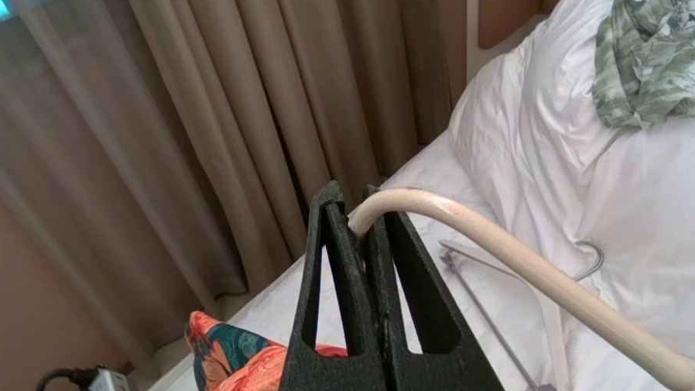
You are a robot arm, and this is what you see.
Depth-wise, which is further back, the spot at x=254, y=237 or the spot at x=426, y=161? the spot at x=254, y=237
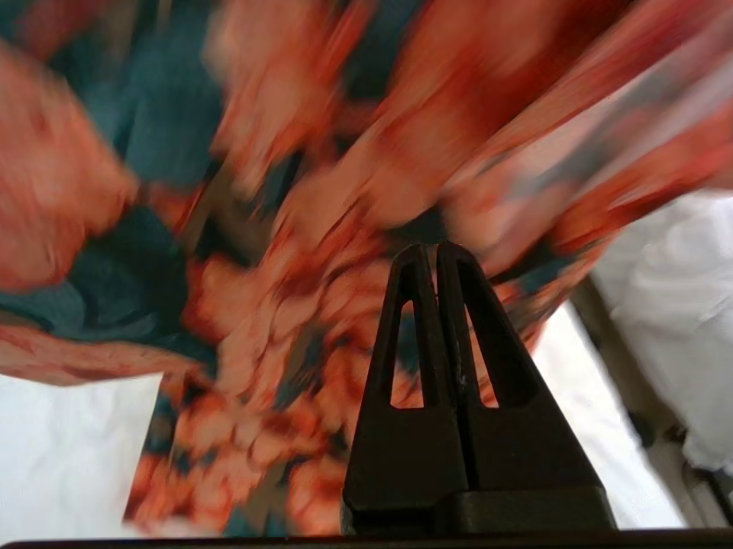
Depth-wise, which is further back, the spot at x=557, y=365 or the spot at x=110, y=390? the spot at x=557, y=365
